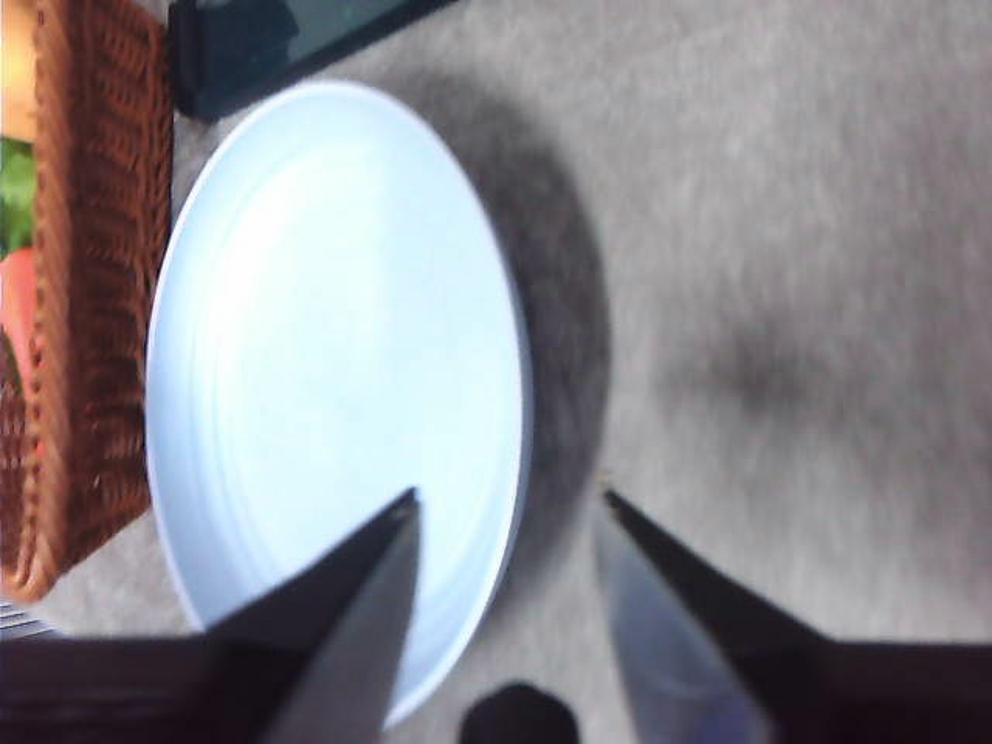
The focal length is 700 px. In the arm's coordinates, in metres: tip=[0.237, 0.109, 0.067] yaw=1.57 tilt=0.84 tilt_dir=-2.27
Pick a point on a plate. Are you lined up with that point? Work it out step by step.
Plate: at (324, 357)
Spot straight below the gripper: (674, 519)
Gap right in the picture ≈ -0.132 m
Gap up in the picture ≈ 0.050 m
Picture right, in the arm's axes = (cos(yaw), sin(yaw)) = (cos(1.57), sin(1.57)) = (0.001, 1.000)
Picture up, in the arm's axes = (-sin(yaw), cos(yaw)) = (-1.000, 0.001)
Move = gap right * picture right + gap up * picture up = -0.132 * (0.001, 1.000) + 0.050 * (-1.000, 0.001) = (-0.050, -0.132) m
New position = tip + move = (0.237, 0.109) + (-0.050, -0.132) = (0.187, -0.023) m
Distance to move = sqrt((-0.050)^2 + (-0.132)^2) = 0.141 m
Lined up (within 0.02 m)? 0.141 >= 0.02, so no
